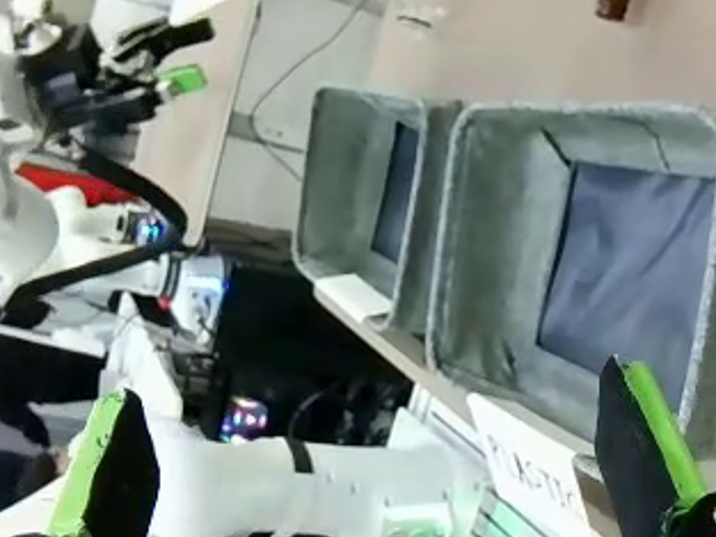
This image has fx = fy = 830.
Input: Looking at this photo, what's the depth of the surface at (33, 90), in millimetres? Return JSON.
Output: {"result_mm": 719}
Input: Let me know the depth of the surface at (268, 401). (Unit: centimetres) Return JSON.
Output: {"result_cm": 258.2}
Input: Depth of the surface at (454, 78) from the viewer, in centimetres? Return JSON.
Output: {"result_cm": 90.4}
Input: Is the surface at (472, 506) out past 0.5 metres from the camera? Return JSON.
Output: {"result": true}
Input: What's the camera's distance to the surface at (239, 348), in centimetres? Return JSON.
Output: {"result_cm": 214.7}
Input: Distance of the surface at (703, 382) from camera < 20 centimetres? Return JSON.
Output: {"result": false}
